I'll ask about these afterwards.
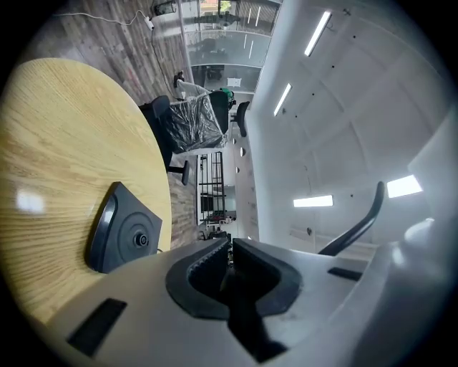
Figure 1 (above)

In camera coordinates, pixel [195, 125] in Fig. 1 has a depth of 0.9 m.
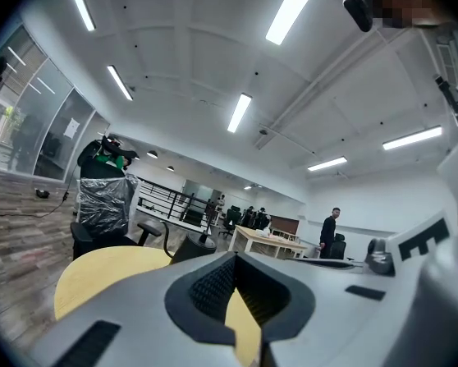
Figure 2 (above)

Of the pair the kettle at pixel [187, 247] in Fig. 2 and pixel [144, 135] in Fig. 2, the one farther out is pixel [144, 135] in Fig. 2.
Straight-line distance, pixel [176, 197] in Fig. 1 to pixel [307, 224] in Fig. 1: 3.9 m.
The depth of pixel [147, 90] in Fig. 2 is 3.3 m.
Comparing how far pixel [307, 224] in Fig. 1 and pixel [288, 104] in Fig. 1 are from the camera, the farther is pixel [288, 104] in Fig. 1.
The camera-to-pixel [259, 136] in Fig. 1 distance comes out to 4.5 m.
